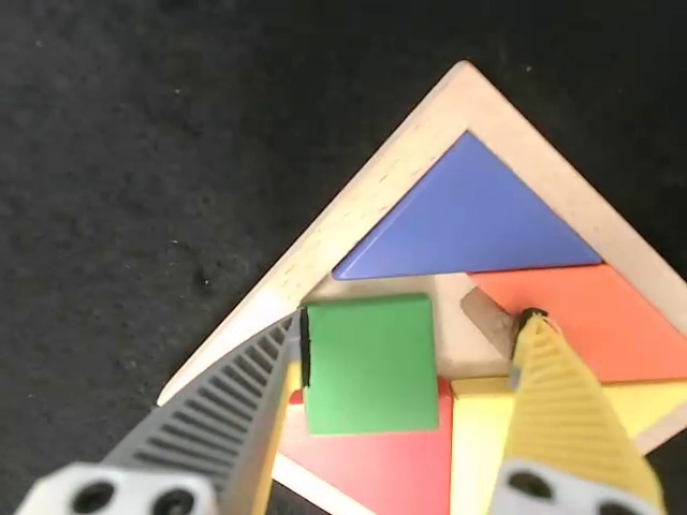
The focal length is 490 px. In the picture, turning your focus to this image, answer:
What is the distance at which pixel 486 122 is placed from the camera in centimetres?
10.4

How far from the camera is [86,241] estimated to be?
0.119 m

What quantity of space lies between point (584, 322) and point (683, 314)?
24 mm

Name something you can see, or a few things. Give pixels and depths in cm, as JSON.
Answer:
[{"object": "yellow triangle", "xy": [477, 440], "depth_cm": 14.0}, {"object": "large blue triangle", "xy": [472, 215], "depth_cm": 11.3}, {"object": "green square", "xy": [370, 364], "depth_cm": 13.1}, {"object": "square wooden tray", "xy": [354, 205], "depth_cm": 11.3}]

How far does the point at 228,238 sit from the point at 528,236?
71 mm

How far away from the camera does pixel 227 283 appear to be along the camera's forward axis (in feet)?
0.407

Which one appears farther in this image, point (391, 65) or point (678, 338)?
point (678, 338)

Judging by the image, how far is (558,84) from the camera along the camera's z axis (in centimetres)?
10.3

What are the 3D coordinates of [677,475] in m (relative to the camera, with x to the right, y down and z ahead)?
(0.109, 0.070, 0.152)

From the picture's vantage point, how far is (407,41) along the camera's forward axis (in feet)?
0.329

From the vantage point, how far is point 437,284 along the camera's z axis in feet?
0.414

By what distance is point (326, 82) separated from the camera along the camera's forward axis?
0.339 ft

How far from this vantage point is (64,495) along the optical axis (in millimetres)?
69

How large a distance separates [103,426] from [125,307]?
0.140ft

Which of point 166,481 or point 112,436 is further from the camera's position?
point 112,436

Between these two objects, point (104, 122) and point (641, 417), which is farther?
point (641, 417)

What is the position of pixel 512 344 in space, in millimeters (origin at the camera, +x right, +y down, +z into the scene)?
(44, 23, 119)

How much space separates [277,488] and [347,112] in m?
0.117
